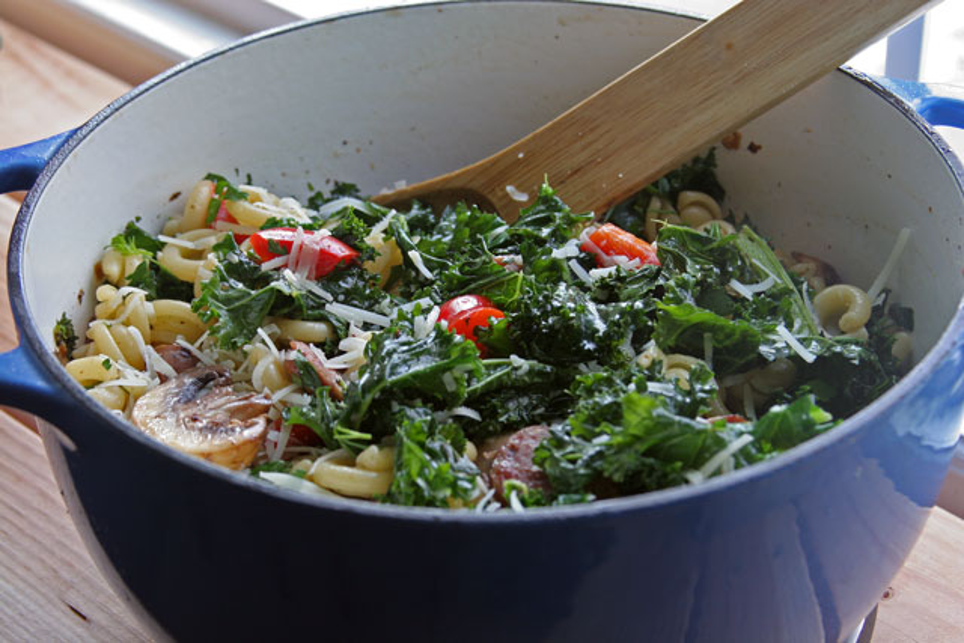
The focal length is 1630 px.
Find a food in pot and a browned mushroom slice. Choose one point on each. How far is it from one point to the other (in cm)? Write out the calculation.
Food in pot: at (478, 345), depth ≈ 45.8 cm
Browned mushroom slice: at (205, 417), depth ≈ 44.4 cm
Difference across the image ≈ 7.7 cm
Depth difference = 45.8 - 44.4 = 1.4 cm
Total distance = √(difference across the image² + depth difference²) = √(7.7² + 1.4²) = 7.8 cm
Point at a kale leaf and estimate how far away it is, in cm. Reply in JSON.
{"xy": [431, 464], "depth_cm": 39.2}
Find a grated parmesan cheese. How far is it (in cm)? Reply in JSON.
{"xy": [889, 264], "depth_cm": 48.7}
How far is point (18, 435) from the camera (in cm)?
53.6
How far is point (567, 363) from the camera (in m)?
0.447
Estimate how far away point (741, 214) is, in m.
0.552
